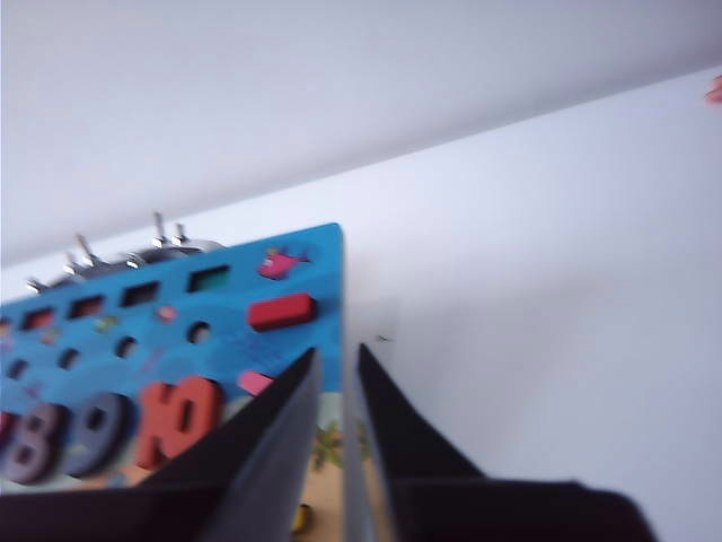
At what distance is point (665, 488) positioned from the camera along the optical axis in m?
0.20

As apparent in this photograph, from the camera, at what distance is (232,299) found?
0.892 feet

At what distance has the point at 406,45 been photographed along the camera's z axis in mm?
490

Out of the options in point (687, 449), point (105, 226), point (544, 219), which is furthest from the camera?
point (105, 226)

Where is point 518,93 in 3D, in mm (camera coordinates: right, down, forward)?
(149, -174, 509)

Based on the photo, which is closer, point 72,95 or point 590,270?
point 590,270

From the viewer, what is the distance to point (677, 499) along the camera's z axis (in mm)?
199

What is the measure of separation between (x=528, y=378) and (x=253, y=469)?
0.22 m

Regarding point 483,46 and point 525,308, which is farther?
point 483,46

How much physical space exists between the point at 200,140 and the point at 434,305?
14.37 inches

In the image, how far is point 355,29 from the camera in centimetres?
48.5

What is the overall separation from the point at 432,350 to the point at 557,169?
0.20 meters

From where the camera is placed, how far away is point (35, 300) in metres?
0.33

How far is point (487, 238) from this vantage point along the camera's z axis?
0.37 meters

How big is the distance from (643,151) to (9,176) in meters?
0.68

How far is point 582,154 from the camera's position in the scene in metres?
0.42

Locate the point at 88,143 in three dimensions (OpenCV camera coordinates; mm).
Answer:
(-314, -141, 581)

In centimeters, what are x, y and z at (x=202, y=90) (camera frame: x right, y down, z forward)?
(-17.1, -18.5, 53.4)

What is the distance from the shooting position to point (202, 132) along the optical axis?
561 mm

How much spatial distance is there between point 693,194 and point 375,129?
30.8 centimetres

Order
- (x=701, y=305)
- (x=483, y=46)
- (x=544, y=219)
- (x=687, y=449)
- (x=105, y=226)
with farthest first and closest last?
(x=105, y=226) → (x=483, y=46) → (x=544, y=219) → (x=701, y=305) → (x=687, y=449)

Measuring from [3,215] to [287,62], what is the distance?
428 millimetres

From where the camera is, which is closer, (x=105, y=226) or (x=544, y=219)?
(x=544, y=219)
